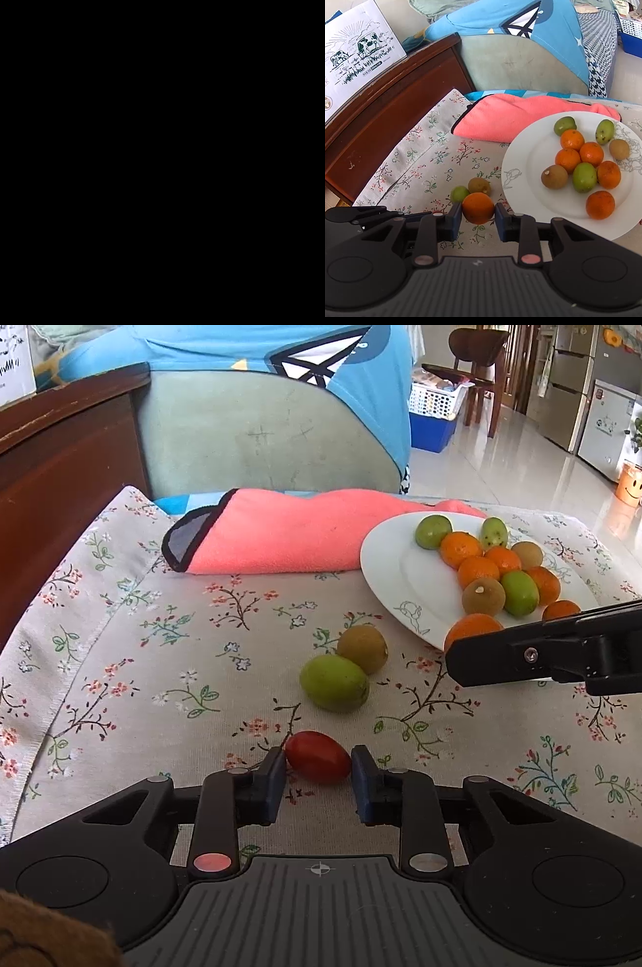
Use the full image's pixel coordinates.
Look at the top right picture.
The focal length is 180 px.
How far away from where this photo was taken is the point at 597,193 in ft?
0.508

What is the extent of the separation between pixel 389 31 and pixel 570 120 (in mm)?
443

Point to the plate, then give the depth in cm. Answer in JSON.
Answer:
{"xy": [528, 151], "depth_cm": 25.1}

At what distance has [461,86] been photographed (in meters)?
0.478

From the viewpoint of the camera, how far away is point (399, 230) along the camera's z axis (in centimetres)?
7.4

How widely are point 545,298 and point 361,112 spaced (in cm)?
38.8

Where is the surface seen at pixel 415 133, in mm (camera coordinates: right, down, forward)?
(-147, -56, 377)

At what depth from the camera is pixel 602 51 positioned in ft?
1.609

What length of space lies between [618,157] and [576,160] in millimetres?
62

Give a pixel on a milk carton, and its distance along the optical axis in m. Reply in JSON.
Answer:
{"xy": [333, 73], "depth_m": 0.256}

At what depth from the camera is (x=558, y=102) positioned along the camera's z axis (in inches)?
11.45

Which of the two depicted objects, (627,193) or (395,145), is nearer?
(627,193)

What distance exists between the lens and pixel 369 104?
29.5cm

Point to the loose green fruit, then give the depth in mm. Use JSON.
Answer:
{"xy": [459, 194], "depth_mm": 228}

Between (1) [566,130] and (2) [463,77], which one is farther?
(2) [463,77]

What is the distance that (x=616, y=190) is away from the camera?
0.166 meters

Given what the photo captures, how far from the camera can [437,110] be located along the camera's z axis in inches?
16.09

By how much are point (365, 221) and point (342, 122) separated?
0.704 ft

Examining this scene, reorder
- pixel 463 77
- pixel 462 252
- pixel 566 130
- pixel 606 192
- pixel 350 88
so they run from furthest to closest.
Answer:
1. pixel 463 77
2. pixel 350 88
3. pixel 566 130
4. pixel 462 252
5. pixel 606 192

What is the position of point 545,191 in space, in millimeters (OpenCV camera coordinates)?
(74, 38, 204)
